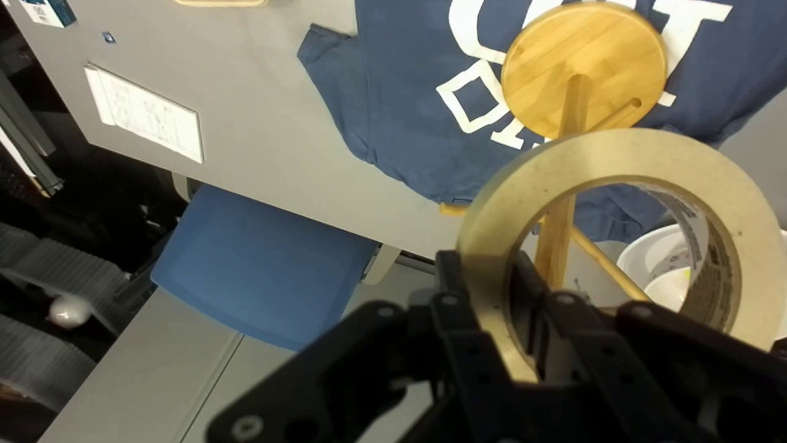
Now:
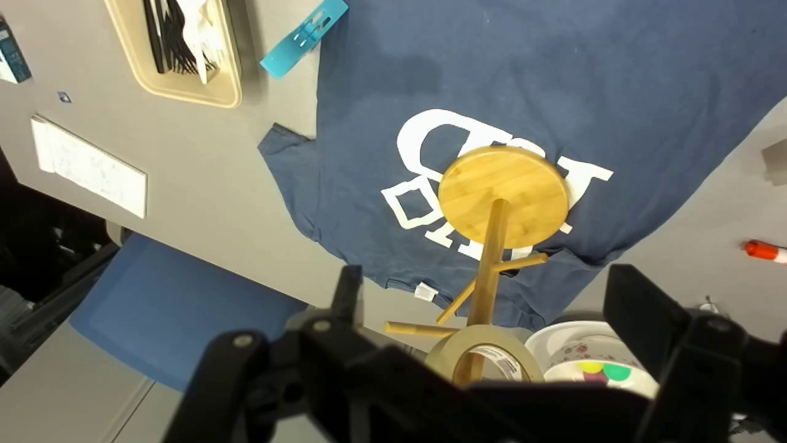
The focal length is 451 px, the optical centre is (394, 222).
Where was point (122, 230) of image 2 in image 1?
[187, 182]
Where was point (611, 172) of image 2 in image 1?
[729, 7]
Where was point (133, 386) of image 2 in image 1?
[224, 340]
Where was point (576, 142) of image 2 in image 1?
out of view
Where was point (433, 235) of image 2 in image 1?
[500, 136]
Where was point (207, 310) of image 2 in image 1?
[275, 258]
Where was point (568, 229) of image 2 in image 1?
[670, 100]
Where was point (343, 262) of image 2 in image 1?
[403, 185]
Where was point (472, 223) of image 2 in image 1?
[545, 115]
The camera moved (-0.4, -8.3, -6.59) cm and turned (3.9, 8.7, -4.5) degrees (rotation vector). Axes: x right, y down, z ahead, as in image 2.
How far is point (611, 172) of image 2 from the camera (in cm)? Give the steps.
Same point in image 1: (729, 7)
Lens distortion: small
Without the rotation = (729, 7) rotated by (-3.9, -8.7, 4.5) degrees = (638, 82)
Disparity in y = 82 - 172 = -90 px
Pixels from centre = 82 - 222 = -140 px
Depth = (focal length * move down - pixels from centre * move ahead) / disparity = (451 * (-8.3) - (-140) * (-6.59)) / (-90) = (-3743.3 - 922.6) / (-90) = -4665.9 / (-90) = 51.8 cm
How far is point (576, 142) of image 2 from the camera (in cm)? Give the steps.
Same point in image 1: out of view, so can't triangulate
Depth ~ 50.7 cm
